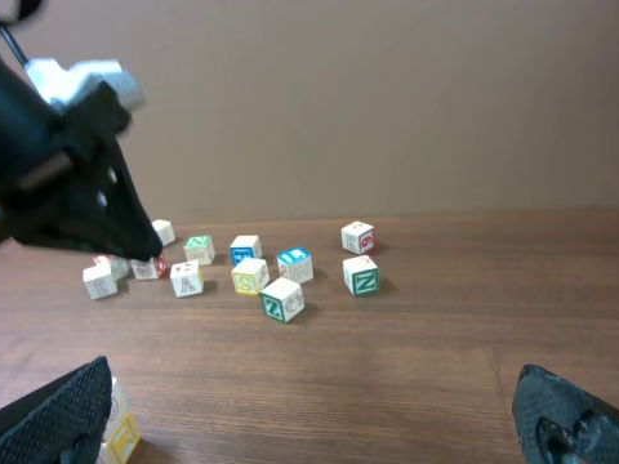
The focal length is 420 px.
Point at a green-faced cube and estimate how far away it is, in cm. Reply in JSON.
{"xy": [197, 244], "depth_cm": 54.5}
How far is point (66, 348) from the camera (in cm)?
42.2
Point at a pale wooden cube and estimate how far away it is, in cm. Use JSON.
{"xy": [359, 232], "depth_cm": 52.0}
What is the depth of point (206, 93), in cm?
59.6
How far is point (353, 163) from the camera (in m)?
0.61
